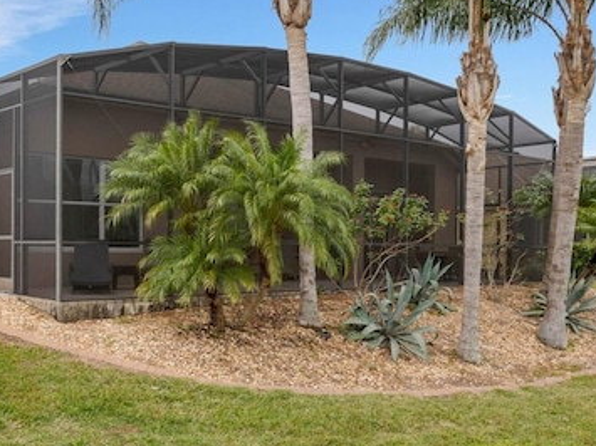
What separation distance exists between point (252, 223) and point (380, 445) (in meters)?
3.55

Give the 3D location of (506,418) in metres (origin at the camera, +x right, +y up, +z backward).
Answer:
(2.26, -2.15, -7.59)

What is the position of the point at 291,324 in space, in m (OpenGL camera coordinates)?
(-0.12, -1.63, -10.77)

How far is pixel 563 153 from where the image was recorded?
1241cm

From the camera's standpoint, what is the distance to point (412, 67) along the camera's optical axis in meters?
15.0

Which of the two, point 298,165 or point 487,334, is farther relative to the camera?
point 487,334

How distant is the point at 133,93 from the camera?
441 inches

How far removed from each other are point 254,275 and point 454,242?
8.57m

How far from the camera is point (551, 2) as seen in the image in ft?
43.6

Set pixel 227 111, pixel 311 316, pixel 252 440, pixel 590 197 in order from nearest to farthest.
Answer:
pixel 252 440
pixel 311 316
pixel 227 111
pixel 590 197

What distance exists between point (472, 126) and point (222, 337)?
5.09 meters

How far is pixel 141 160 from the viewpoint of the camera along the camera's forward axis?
365 inches

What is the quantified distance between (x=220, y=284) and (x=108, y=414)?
9.57ft

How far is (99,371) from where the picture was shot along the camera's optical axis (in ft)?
25.5

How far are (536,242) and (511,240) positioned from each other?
4.86ft

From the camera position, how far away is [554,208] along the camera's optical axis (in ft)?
41.2

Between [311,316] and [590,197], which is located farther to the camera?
[590,197]

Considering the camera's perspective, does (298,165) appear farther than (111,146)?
No

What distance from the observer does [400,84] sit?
49.5 ft

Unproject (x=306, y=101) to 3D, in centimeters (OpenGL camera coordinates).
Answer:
(11, 185, -1044)

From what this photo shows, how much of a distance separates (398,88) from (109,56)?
692 centimetres

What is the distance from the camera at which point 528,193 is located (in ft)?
52.4

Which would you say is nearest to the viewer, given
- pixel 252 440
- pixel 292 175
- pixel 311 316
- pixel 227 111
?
pixel 252 440
